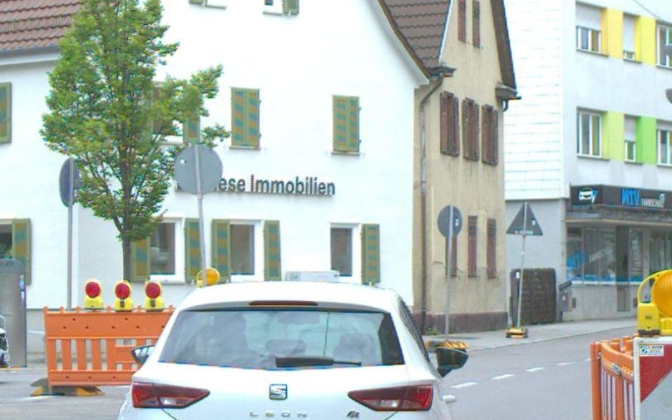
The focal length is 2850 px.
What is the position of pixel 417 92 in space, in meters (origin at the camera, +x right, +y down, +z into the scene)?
(1.63, -2.33, 57.46)

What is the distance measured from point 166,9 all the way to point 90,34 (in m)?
3.09

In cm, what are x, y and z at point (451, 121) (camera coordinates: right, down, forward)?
(254, -194, 6351)

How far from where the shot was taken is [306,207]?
180 feet

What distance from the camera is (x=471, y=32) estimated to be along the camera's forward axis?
2514 inches

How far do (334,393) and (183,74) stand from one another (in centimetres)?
3868

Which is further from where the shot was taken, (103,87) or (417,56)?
(417,56)

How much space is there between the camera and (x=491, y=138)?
6663cm

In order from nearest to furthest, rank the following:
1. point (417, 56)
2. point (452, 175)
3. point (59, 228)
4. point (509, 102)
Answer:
1. point (59, 228)
2. point (417, 56)
3. point (452, 175)
4. point (509, 102)

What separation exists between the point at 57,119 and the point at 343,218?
271 inches

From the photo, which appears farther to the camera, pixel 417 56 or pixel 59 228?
pixel 417 56

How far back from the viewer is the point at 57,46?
51.1m

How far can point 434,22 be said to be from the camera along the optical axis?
64268mm

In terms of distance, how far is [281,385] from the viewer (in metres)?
13.9

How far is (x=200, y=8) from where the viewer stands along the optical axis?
173 ft

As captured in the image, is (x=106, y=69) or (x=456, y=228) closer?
(x=106, y=69)

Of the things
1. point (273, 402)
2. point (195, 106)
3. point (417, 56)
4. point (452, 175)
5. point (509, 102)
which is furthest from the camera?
point (509, 102)

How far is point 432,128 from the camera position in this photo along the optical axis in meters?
57.9

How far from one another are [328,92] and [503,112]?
1320 cm

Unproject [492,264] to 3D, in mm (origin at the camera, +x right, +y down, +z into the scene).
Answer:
(3629, 1267, 66576)

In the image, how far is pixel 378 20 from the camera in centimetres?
5663

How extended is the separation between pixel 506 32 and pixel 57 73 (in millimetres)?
19033

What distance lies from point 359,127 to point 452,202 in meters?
7.72
